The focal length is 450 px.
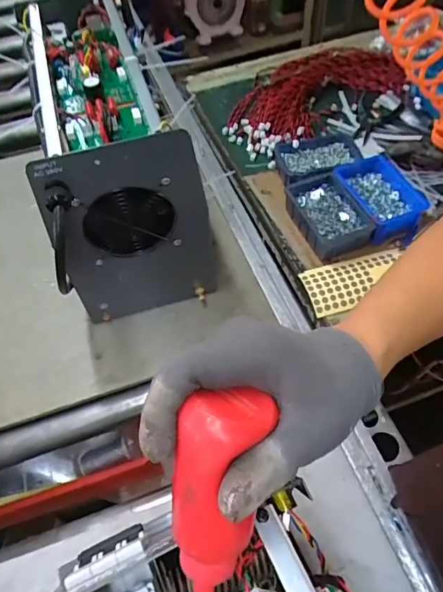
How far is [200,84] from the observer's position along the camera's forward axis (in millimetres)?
1167

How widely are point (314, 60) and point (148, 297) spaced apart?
77.8cm

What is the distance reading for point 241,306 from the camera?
0.701m

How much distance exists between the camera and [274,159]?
2.867 feet

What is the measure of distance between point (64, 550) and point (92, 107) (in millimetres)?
546

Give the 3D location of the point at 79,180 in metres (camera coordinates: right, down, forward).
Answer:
(-0.156, -0.127, 0.495)

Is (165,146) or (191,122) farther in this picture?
(191,122)

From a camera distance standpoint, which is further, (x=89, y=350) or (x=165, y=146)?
(x=89, y=350)

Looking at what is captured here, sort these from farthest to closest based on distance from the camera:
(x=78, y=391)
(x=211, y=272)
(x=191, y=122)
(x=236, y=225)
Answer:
1. (x=191, y=122)
2. (x=236, y=225)
3. (x=211, y=272)
4. (x=78, y=391)

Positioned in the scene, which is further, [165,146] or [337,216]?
[337,216]

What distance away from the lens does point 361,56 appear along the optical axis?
3.646ft

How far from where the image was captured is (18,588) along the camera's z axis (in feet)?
1.644

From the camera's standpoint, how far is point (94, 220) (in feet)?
1.795

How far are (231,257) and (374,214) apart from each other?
245mm

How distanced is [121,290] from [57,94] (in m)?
0.291

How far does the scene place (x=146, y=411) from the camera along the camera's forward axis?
0.206 metres

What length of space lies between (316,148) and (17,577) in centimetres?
79.7

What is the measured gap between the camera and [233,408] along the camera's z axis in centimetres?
20.7

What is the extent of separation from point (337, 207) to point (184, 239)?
11.15 inches

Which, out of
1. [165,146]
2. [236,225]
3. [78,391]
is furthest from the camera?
[236,225]

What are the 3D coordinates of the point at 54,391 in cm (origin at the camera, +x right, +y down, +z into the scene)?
(-24.0, 13.7, 64.9)

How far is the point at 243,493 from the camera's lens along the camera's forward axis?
7.48 inches

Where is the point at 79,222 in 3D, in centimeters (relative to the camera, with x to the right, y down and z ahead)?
(-17.0, -8.8, 54.3)
